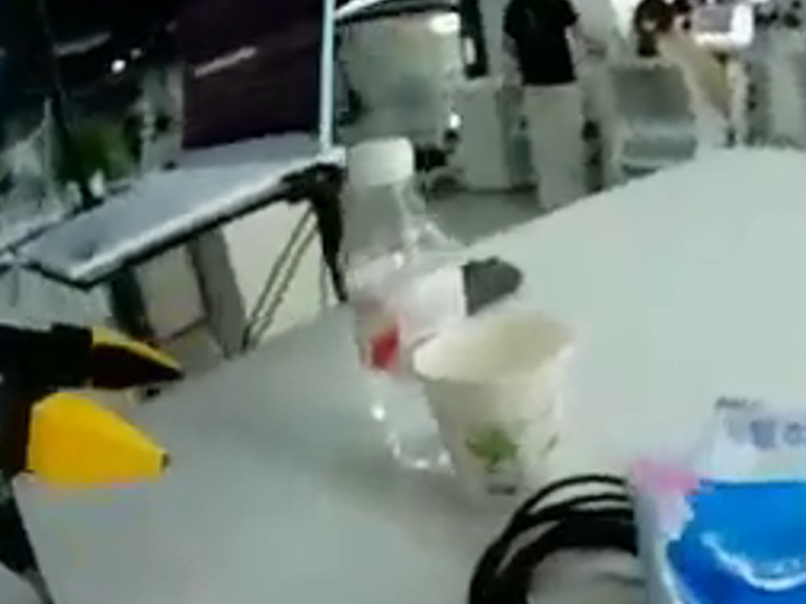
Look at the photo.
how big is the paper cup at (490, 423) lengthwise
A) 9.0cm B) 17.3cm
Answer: A
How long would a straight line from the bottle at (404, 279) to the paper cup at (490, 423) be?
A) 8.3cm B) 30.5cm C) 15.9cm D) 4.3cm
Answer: A
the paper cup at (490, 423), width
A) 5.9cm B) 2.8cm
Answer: A
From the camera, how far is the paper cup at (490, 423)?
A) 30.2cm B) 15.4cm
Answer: A
